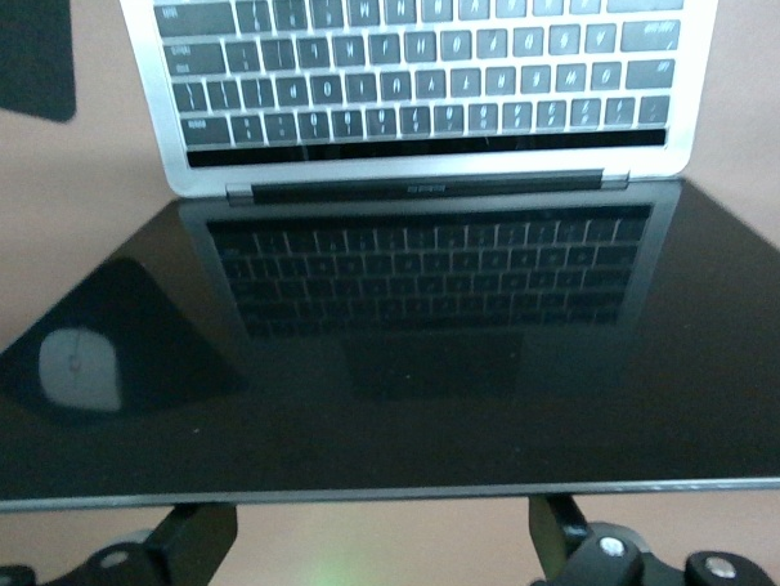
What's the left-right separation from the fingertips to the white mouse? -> Looks like 4.2 inches to the left.
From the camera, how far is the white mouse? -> Maybe 6.8 inches.
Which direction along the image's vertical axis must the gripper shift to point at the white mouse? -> Up, in the image.
